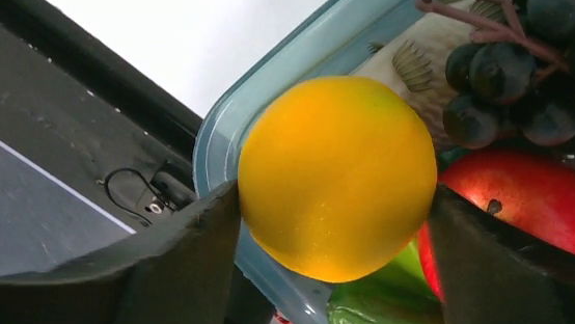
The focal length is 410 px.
| estimated depth of the round yellow lemon at x=337, y=174 | 11.7 centimeters |
| the round yellow lemon at x=337, y=174 width, estimated | 6.4 centimeters |
| the red fruit at x=529, y=206 z distance from camera | 14.5 centimeters |
| straight-line distance the red fruit at x=529, y=206 to the round yellow lemon at x=337, y=174 | 7.6 centimeters |
